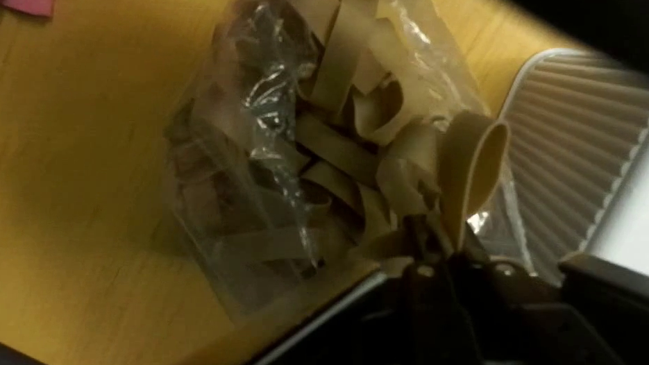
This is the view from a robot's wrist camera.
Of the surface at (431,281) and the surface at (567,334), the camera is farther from the surface at (431,281).
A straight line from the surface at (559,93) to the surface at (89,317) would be 0.36m long.
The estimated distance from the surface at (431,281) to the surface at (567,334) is 0.03m.
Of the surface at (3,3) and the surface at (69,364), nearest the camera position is the surface at (3,3).
